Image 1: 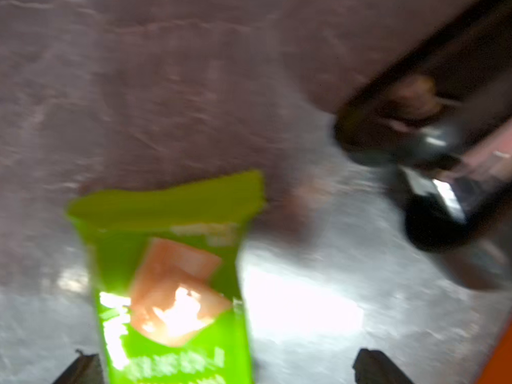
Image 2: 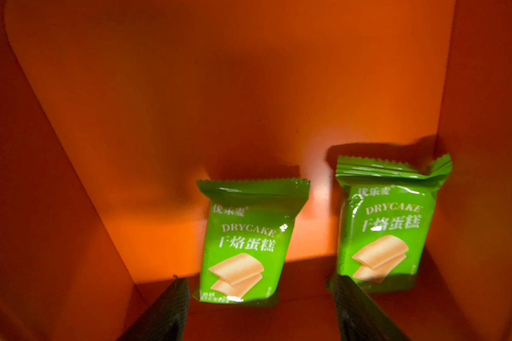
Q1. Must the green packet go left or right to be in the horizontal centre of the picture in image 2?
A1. Left

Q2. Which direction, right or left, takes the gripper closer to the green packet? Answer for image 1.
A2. Left

